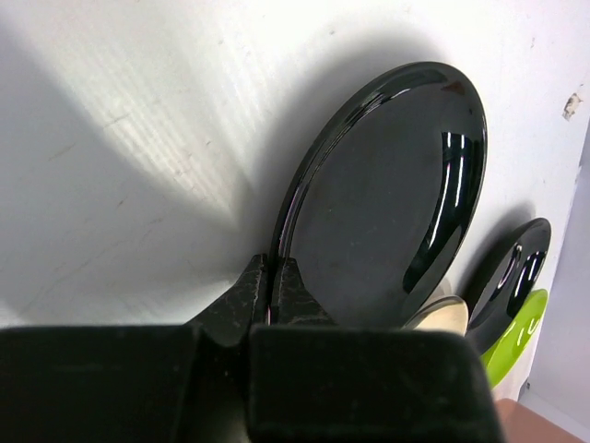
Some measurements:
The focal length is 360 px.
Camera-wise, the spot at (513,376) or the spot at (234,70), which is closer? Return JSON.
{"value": "spot at (234,70)"}
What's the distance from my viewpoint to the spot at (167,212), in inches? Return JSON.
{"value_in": 4.6}
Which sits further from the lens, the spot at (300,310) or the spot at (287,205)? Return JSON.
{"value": "spot at (287,205)"}
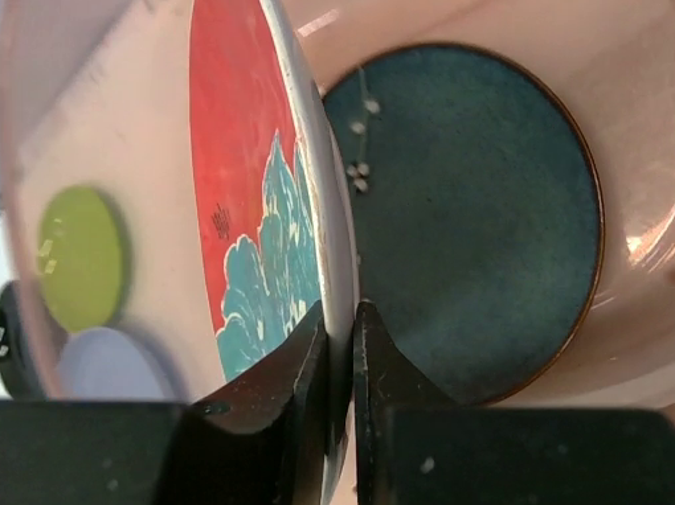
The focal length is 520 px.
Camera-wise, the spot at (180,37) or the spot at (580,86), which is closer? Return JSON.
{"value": "spot at (580,86)"}
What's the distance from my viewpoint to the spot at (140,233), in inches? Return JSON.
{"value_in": 19.6}
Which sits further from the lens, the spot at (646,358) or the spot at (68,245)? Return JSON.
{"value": "spot at (68,245)"}
